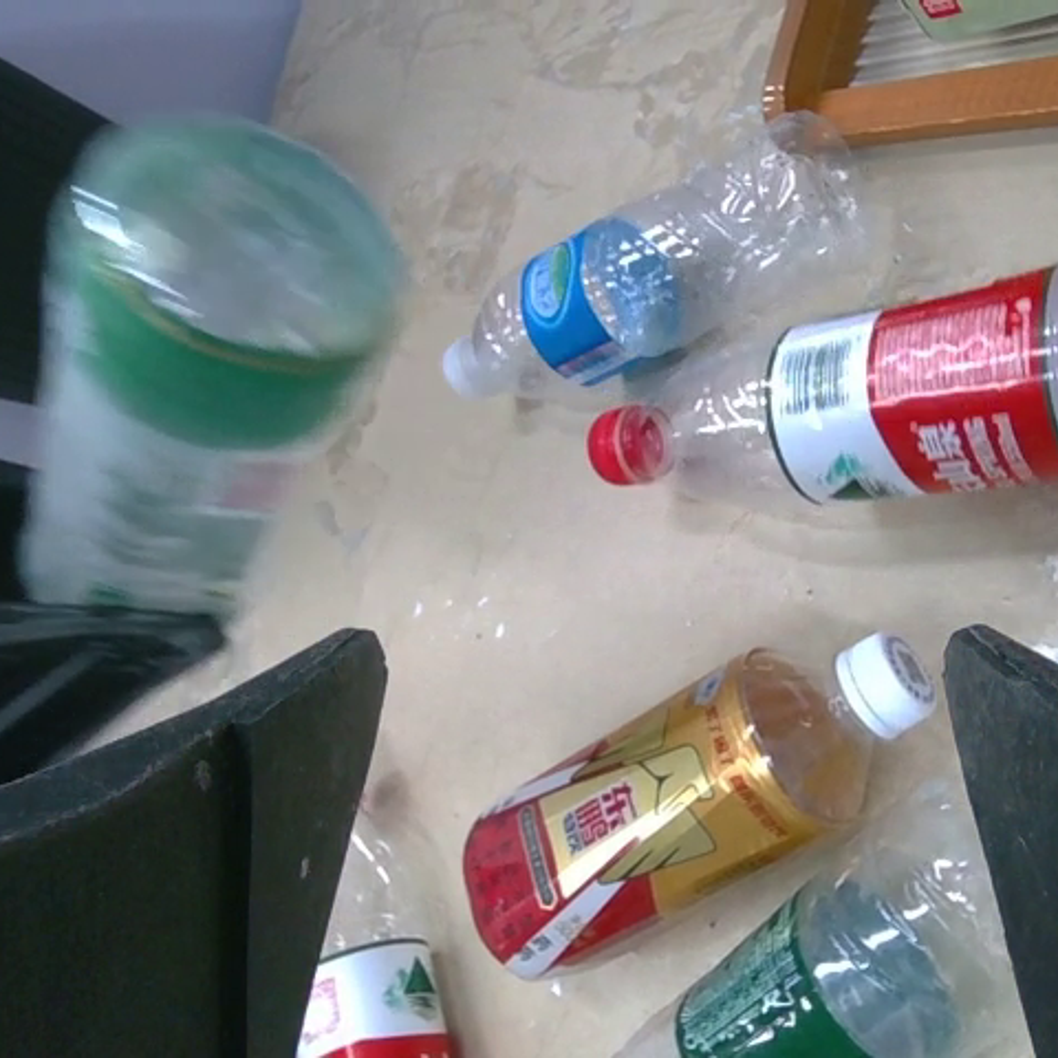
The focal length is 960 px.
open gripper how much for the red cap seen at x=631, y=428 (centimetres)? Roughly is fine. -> 3cm
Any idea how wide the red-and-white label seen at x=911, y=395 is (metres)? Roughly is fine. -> 0.06m
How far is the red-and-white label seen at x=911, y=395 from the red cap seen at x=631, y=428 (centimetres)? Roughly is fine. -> 13cm
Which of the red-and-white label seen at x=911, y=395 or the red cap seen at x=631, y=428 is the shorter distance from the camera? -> the red-and-white label
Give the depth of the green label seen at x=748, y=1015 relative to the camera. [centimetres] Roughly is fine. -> 27cm
